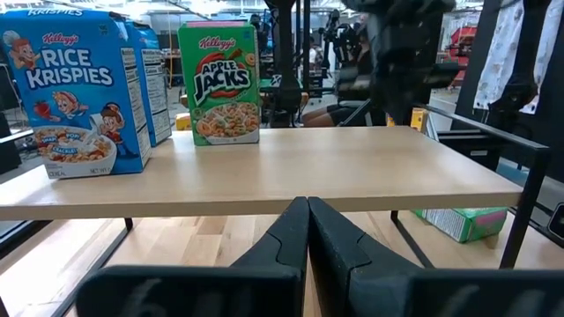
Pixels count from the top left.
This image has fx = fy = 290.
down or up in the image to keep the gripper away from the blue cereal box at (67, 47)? Down.
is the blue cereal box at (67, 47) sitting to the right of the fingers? No.
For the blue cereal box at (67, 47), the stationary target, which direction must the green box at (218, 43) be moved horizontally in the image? Left.
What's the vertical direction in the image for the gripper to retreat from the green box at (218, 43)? Down.
